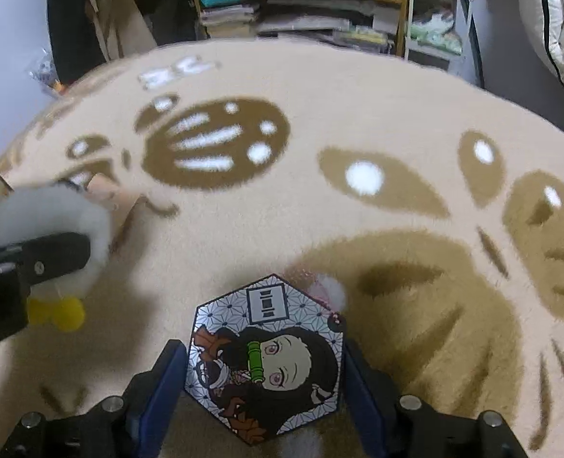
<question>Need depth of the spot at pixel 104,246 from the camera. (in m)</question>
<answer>Looks like 0.126 m.</answer>
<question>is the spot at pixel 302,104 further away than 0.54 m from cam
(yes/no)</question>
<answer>No</answer>
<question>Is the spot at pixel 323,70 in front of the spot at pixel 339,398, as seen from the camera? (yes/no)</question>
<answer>No</answer>
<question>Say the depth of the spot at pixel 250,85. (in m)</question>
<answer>0.269 m.</answer>
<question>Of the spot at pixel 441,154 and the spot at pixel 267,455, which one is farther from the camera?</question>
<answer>That would be the spot at pixel 441,154.</answer>
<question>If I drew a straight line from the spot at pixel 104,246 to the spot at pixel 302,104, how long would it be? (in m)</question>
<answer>It's about 0.196 m.</answer>
